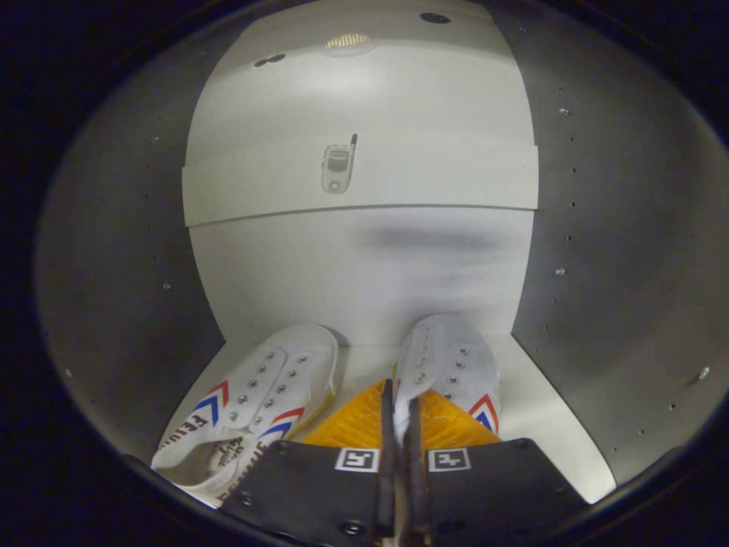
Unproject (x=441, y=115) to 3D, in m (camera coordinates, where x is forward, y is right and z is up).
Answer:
(0.161, 0.056, 0.153)

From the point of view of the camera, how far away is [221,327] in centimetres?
24.8

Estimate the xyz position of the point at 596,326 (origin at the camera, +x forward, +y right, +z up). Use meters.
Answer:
(0.108, 0.152, -0.040)

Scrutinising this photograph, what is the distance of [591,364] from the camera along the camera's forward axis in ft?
0.346

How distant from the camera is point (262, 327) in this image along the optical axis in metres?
0.244

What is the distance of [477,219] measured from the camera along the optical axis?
192mm

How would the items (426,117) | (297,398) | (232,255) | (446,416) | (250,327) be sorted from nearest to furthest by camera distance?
1. (446,416)
2. (297,398)
3. (426,117)
4. (232,255)
5. (250,327)

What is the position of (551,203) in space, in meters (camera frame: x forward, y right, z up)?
(0.158, 0.153, 0.071)

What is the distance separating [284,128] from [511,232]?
22.7 cm

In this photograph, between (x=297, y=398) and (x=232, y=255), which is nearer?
(x=297, y=398)

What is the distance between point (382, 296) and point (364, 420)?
0.139 m

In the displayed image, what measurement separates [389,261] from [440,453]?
172 millimetres

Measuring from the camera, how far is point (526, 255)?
20.2 centimetres

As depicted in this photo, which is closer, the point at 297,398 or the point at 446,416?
the point at 446,416

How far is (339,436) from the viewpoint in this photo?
82mm

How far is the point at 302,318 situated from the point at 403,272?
11.1 centimetres

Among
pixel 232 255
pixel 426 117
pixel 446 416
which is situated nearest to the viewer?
pixel 446 416

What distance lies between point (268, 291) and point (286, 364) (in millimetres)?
87

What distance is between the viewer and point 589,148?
0.094 m

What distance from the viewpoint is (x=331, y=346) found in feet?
0.646

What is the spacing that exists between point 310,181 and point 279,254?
0.252 ft

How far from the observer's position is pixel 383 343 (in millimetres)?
245

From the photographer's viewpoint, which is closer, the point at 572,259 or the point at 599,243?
the point at 599,243
